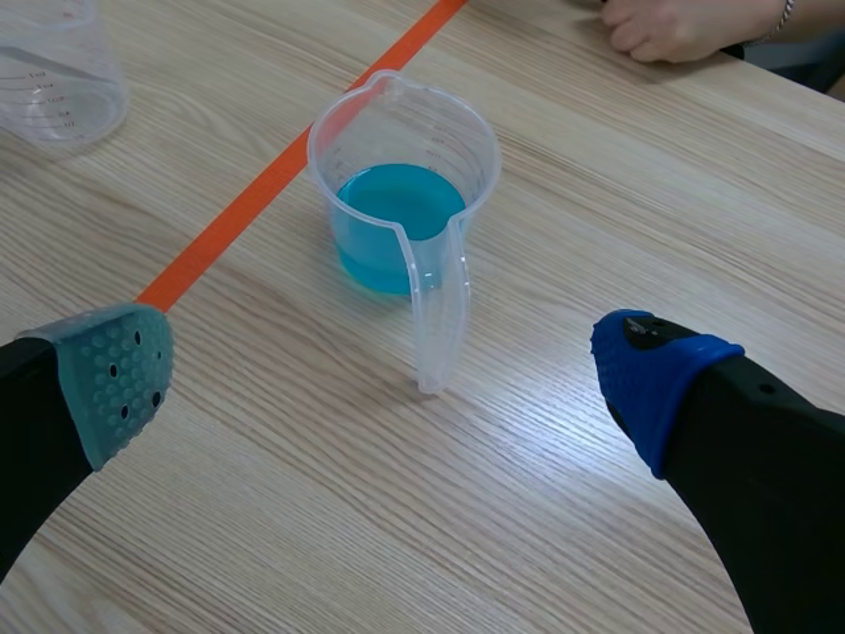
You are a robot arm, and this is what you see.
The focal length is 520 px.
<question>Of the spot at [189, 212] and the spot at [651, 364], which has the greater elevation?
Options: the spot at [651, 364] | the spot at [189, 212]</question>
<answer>the spot at [651, 364]</answer>
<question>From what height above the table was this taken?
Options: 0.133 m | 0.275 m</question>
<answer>0.275 m</answer>
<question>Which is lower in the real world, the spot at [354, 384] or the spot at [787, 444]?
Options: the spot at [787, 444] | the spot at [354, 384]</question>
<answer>the spot at [354, 384]</answer>
